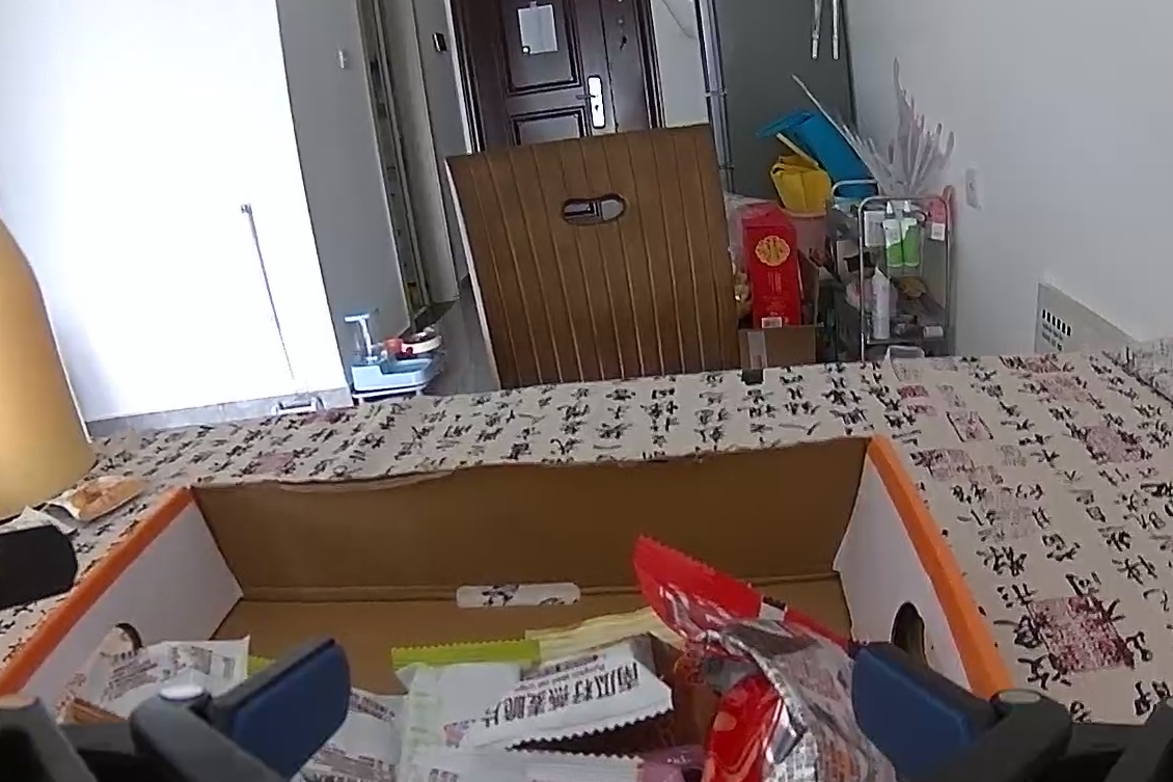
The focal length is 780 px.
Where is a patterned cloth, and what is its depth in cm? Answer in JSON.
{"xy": [1134, 566], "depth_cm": 30.1}
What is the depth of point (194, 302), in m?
2.610
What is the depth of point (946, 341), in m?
1.878
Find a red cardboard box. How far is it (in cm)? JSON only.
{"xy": [765, 228], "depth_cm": 174.8}
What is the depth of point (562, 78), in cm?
416.8
